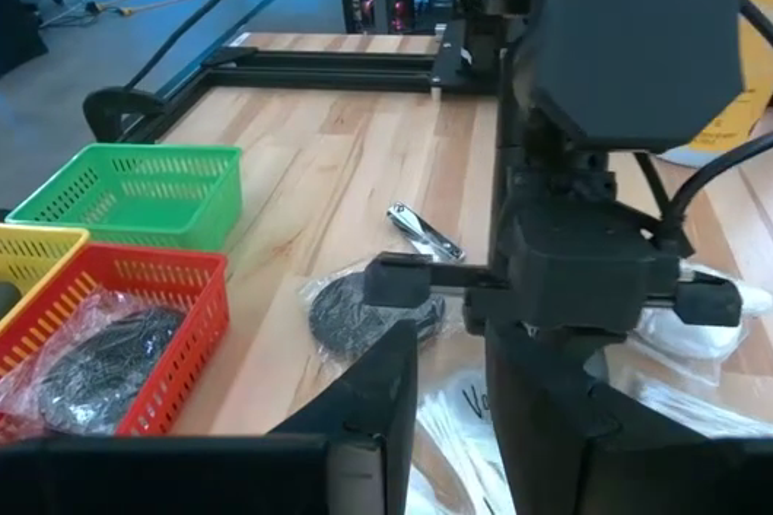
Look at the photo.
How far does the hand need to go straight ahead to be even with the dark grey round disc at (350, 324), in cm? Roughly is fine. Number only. 20
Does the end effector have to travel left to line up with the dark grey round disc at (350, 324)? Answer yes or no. Yes
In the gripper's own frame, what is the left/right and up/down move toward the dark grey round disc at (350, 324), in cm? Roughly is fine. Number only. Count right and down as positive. (-6, 10)
